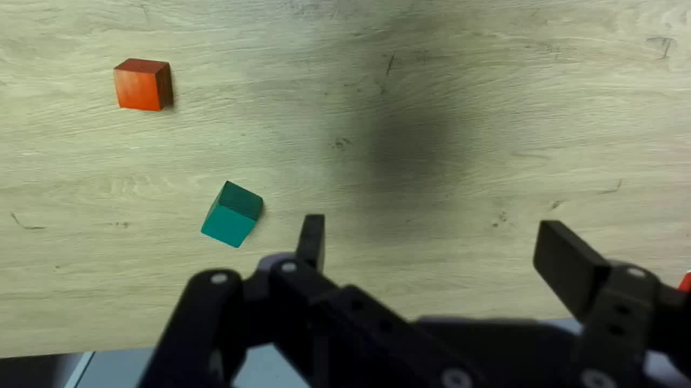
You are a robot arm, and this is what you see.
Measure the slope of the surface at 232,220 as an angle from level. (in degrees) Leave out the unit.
15
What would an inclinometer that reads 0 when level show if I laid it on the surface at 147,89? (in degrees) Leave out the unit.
1
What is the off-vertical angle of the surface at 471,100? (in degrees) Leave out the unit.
90
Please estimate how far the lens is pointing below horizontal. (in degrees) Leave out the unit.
56
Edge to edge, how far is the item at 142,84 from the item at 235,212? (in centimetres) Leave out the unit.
11.1
